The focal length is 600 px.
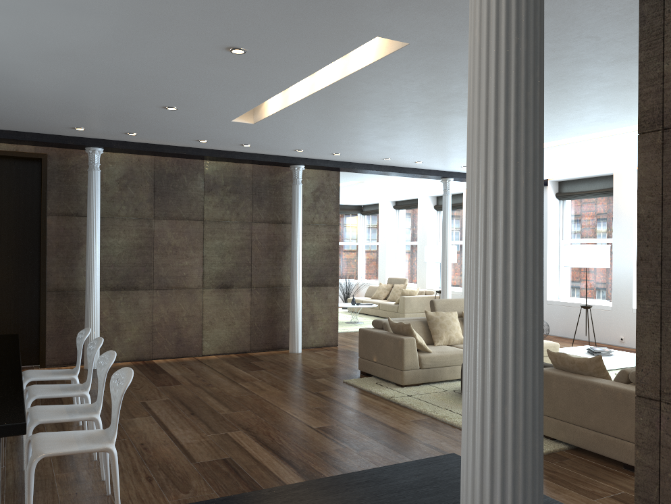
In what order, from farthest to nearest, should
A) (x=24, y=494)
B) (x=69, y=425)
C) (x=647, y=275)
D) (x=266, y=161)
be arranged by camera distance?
(x=266, y=161) > (x=69, y=425) > (x=24, y=494) > (x=647, y=275)

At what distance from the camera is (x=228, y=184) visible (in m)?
9.02

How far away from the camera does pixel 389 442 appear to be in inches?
194

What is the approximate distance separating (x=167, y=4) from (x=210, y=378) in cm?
489

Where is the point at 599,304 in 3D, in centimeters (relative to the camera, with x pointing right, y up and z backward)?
(473, -94, -1076)

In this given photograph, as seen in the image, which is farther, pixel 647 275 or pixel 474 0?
pixel 647 275

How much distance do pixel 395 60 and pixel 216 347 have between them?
5759 millimetres

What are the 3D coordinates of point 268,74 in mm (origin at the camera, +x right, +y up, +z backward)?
(-545, 1439, -4856)

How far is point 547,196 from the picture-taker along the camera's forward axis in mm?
11661

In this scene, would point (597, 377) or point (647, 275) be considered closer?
point (647, 275)

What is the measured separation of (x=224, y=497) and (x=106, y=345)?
7.29 m

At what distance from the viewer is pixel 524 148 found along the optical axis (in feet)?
4.07

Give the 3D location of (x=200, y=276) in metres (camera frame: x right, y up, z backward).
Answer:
(-1.99, -0.36, -8.82)

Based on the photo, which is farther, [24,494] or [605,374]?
[605,374]

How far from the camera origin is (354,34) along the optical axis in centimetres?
393

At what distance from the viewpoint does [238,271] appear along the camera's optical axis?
9.10 m

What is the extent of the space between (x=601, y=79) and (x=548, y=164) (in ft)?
15.8

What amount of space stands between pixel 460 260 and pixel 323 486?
13.2 metres

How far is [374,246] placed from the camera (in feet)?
58.4

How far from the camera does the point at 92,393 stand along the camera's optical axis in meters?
6.50

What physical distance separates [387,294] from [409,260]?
1.80 meters

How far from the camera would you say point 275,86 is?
17.0 feet

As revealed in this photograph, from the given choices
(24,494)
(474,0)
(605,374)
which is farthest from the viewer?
(605,374)
